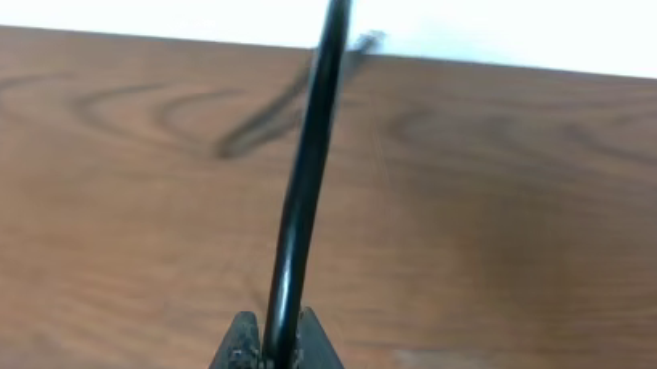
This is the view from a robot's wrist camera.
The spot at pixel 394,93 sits 21.6 inches from the camera.
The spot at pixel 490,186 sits 19.9 inches from the camera.
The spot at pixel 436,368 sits 17.0 inches from the camera.
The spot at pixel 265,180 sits 19.6 inches from the camera.
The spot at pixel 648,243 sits 19.1 inches from the camera.
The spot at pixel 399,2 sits 19.7 inches from the camera.
